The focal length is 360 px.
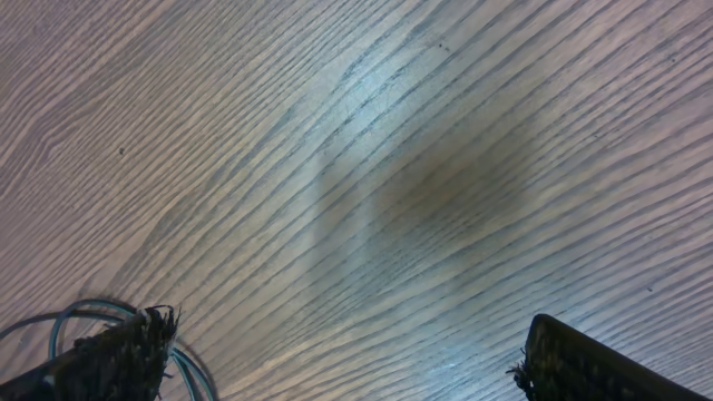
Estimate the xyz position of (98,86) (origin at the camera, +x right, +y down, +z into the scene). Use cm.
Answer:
(-16.0, -7.1, 22.5)

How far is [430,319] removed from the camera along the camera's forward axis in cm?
21.6

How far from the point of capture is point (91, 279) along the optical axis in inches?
9.97

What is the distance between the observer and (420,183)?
203 millimetres

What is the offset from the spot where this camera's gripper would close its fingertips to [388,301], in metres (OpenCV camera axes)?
(0.021, 0.027, 0.124)

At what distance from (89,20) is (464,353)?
0.304 meters

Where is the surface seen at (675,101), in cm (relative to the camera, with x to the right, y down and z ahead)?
(15.7, -4.7, 17.5)

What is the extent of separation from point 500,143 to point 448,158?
0.028m

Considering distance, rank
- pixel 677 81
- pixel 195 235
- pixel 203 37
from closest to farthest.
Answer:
pixel 677 81 < pixel 203 37 < pixel 195 235

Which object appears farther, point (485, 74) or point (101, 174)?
point (101, 174)

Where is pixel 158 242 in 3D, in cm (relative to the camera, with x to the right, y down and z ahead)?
(-12.9, 2.9, 23.8)

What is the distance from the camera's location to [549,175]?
190mm

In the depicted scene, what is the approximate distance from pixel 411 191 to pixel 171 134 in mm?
151

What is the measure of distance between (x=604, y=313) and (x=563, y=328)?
152 mm

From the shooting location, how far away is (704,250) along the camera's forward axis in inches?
7.26

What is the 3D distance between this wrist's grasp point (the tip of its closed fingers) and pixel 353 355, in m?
0.149

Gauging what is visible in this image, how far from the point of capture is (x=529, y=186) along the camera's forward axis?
193 millimetres

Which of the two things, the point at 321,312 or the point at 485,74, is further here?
the point at 321,312

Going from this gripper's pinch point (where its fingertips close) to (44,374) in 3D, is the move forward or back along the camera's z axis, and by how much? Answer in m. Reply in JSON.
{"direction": "back", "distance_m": 0.034}

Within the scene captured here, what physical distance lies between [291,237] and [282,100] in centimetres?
8.1

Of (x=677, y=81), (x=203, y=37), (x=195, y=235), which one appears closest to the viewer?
(x=677, y=81)

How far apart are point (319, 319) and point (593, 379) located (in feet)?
0.584

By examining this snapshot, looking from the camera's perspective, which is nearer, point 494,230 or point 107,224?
point 494,230

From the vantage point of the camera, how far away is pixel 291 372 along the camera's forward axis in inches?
9.43

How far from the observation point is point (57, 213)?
24.8 centimetres

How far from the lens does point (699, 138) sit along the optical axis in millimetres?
176

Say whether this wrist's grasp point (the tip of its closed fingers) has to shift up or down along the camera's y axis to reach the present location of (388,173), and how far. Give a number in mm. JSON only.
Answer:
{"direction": "up", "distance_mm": 49}
